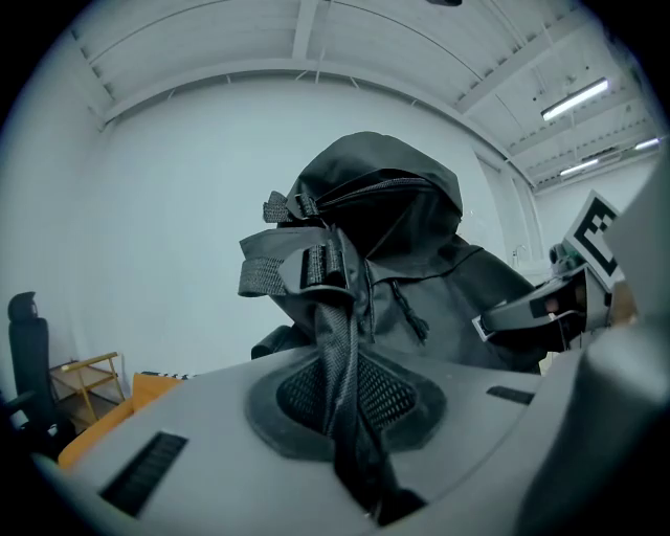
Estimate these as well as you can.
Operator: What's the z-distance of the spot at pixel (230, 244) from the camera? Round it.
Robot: 0.63 meters
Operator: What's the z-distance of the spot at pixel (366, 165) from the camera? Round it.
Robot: 0.13 meters
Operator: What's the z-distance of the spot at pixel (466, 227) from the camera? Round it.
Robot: 0.78 meters
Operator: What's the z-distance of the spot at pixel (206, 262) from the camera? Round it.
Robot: 0.60 meters
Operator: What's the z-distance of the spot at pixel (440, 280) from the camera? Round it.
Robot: 0.16 meters
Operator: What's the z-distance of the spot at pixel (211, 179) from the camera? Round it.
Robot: 0.62 meters
